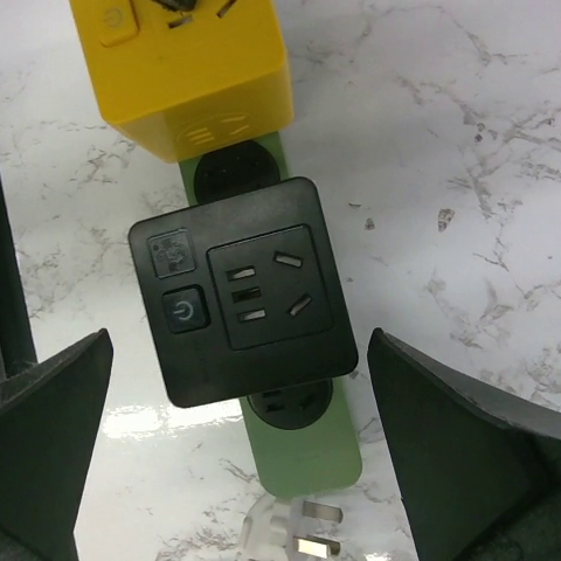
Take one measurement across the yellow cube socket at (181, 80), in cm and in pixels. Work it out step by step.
Real size ≈ 6.0 cm
Opposite edges: (91, 80), (289, 80)
Size in pixels = 289 − 91 = 198 px
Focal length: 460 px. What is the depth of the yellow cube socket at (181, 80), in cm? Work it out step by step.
Depth = focal length × real size ÷ size in pixels = 460 × 6.0 ÷ 198 = 13.9 cm
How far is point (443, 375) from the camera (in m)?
0.104
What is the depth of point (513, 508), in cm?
7.0
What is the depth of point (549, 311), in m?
0.203
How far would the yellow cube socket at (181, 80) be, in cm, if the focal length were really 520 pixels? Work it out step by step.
Depth = focal length × real size ÷ size in pixels = 520 × 6.0 ÷ 198 = 15.8 cm
